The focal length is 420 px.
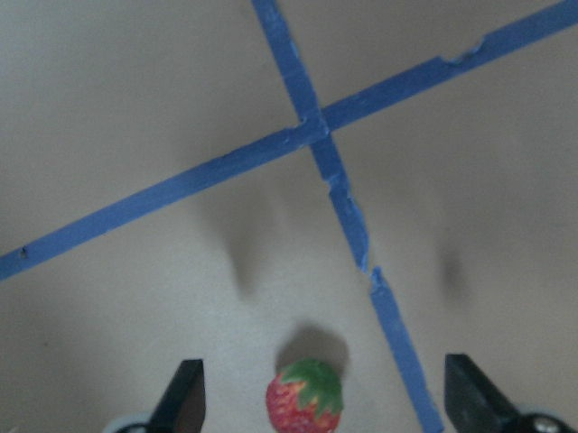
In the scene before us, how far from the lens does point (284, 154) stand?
17.1 centimetres

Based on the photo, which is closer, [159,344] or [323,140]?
[323,140]

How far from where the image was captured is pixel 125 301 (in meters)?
0.187

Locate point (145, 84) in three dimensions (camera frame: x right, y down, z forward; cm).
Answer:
(-5.8, -5.4, 16.9)

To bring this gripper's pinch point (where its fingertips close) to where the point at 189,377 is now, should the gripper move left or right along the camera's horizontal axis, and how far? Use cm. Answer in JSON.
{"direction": "left", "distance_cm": 4.4}

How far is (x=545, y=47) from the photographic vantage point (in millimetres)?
158

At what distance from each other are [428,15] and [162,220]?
0.439 feet

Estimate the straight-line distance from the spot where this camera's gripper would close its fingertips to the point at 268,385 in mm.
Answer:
38

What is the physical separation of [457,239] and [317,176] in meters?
0.064

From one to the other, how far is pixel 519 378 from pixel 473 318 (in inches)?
1.40

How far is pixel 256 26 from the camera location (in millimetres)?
162

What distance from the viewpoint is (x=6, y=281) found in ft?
0.621

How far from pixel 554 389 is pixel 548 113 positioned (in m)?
0.119

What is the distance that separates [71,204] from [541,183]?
19.5 centimetres

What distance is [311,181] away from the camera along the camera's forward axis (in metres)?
0.173

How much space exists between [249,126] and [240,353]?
0.328 feet

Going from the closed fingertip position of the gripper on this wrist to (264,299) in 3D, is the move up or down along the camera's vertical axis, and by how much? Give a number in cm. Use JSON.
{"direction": "up", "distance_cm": 2.2}

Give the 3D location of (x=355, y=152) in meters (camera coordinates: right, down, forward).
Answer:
(0.026, -0.026, 0.169)

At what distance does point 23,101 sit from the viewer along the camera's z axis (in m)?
0.173

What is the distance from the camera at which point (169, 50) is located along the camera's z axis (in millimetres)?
166

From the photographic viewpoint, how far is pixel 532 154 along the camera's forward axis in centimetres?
16.5

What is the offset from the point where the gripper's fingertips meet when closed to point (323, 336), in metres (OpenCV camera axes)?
(0.003, -0.005, 0.025)

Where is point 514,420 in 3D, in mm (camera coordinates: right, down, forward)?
(58, 53, 109)
